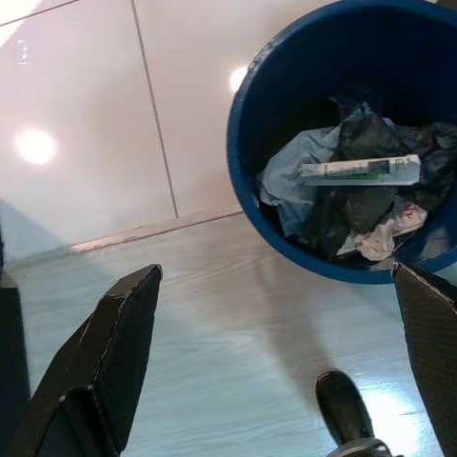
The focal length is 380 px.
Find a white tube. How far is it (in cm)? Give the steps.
Position in the image: (361, 169)
Opposite edges: (300, 179), (420, 169)
Size in pixels = √((420 - 300)² + (179 - 169)²) = 120 px
Physical size ≈ 13.9 cm
Depth = focal length × physical size / size in pixels = 380 × 13.9 / 120 = 44.0 cm
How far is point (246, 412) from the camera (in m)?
0.630
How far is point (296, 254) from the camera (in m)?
0.376
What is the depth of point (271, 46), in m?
0.397
